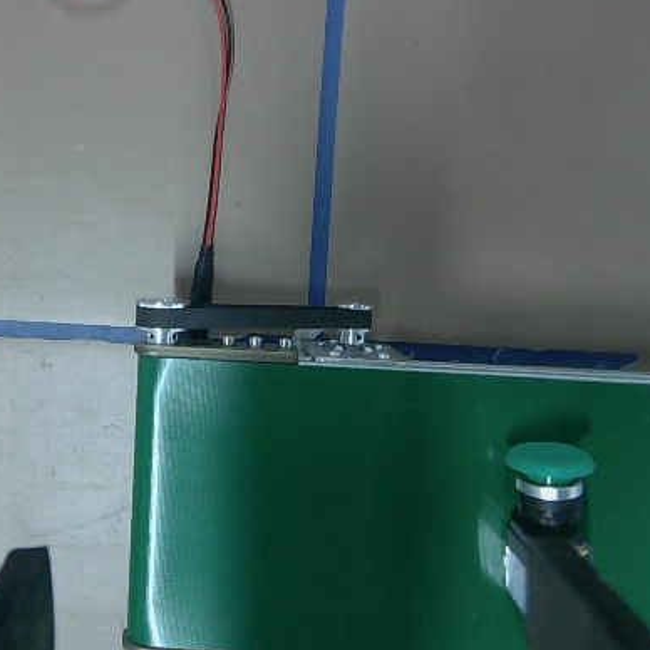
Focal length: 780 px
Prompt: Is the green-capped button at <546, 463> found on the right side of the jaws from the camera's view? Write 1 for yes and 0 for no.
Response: 1

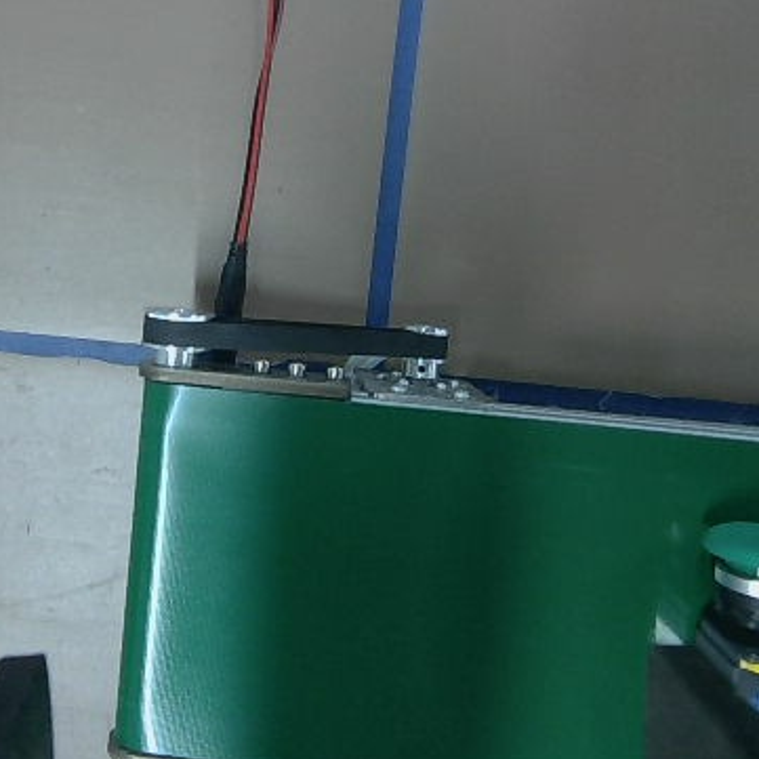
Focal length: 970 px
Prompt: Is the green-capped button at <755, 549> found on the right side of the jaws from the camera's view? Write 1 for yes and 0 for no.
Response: 1

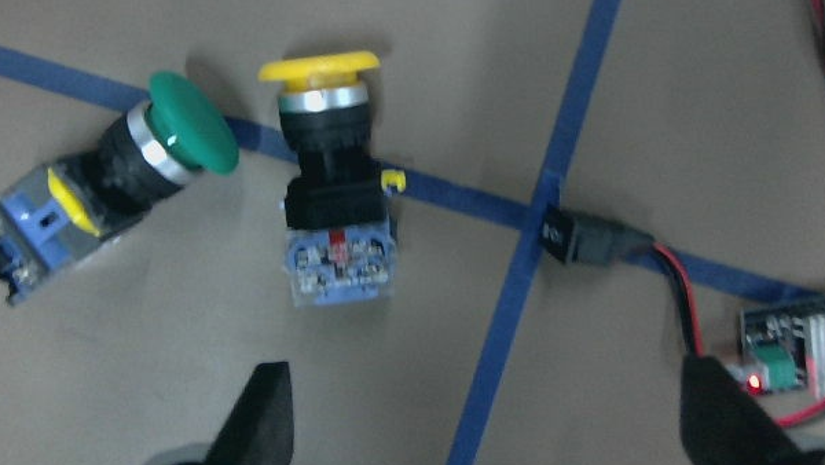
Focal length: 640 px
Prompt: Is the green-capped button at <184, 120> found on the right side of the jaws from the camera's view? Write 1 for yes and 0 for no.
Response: 0

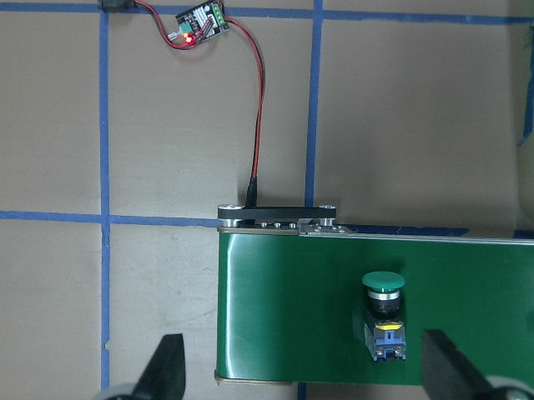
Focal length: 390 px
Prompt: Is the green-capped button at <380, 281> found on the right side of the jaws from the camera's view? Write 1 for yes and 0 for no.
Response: 1

